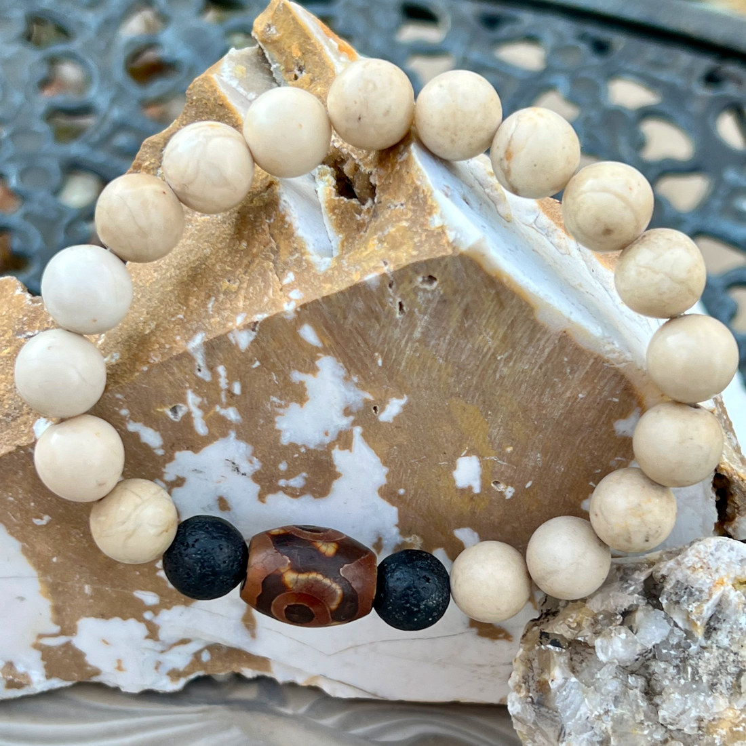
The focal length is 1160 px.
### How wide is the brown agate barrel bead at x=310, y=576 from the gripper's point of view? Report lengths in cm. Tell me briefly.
Roughly 1.1 centimeters.

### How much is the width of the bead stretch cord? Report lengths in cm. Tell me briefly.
Roughly 7.7 centimeters.

